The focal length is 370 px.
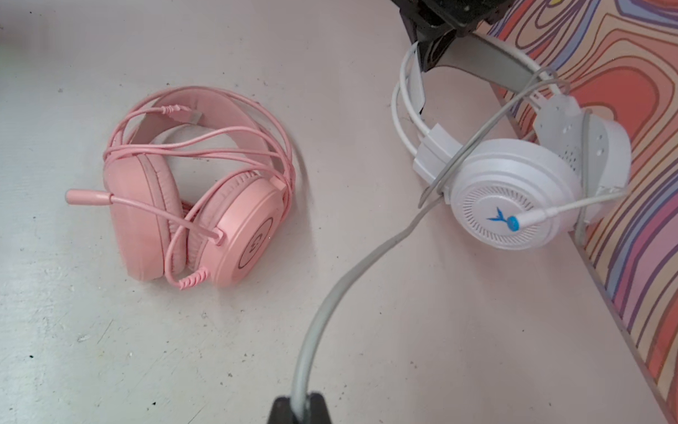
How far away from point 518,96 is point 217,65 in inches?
14.01

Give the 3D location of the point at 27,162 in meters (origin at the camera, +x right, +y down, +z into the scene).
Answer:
(-0.311, -0.047, 0.339)

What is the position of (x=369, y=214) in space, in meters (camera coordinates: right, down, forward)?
(0.033, 0.002, 0.454)

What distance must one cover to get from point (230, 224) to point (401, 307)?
219mm

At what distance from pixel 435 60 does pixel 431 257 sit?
8.26 inches

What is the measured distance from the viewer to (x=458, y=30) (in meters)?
0.32

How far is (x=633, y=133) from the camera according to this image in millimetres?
524

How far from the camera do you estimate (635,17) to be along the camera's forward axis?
1.686 ft

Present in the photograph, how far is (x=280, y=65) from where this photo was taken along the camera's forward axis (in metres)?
0.51

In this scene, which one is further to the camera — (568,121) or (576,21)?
(576,21)

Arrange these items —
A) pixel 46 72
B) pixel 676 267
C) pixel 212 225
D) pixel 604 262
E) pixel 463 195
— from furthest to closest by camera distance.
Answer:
pixel 604 262, pixel 676 267, pixel 46 72, pixel 463 195, pixel 212 225

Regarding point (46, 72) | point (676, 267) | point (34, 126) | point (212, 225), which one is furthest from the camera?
point (676, 267)

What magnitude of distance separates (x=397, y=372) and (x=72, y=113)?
42.8 centimetres

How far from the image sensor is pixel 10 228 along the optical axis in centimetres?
31.0

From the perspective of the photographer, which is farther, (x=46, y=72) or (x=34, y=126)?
(x=46, y=72)

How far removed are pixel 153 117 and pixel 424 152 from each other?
0.27m

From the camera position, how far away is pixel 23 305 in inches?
11.45

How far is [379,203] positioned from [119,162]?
11.47 inches

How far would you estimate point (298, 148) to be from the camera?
1.504ft

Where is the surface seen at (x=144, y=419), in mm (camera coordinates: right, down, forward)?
(-158, 158, 290)

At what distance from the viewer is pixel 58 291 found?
304 mm

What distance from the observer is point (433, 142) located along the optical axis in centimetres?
33.3
